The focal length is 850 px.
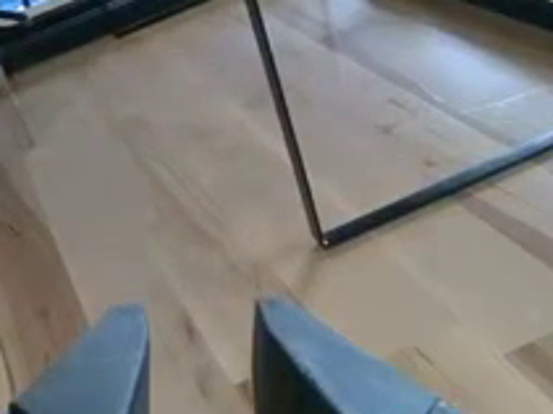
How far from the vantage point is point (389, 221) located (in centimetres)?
41.5

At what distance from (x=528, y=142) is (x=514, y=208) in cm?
5.5

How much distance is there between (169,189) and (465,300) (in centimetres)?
19.3

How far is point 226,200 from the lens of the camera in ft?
1.52

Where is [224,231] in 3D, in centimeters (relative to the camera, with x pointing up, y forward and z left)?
(-1.3, 43.9, 2.8)

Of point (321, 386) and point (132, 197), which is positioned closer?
point (321, 386)

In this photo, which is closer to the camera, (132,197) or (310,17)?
(132,197)

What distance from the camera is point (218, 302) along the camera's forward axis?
1.286 ft

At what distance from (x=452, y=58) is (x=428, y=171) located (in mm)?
125

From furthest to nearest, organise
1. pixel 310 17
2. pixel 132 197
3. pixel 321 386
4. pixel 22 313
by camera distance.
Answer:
pixel 310 17 > pixel 132 197 > pixel 22 313 > pixel 321 386

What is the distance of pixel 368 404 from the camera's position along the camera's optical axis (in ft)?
0.26

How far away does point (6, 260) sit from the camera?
46.2 centimetres

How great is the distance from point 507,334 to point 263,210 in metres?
0.15

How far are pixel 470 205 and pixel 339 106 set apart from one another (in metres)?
0.14

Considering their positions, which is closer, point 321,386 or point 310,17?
point 321,386

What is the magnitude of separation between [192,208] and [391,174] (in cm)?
10.5

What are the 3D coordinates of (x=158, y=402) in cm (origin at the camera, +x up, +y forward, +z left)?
(-7.9, 34.5, 4.9)

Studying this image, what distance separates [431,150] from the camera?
1.510 ft

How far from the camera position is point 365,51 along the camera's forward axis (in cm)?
58.5

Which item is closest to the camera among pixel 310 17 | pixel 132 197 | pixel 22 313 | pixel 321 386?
pixel 321 386

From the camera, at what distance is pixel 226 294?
0.39 metres

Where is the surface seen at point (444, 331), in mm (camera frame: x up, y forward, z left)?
(-48, 347, -62)

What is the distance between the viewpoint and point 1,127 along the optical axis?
0.63 meters
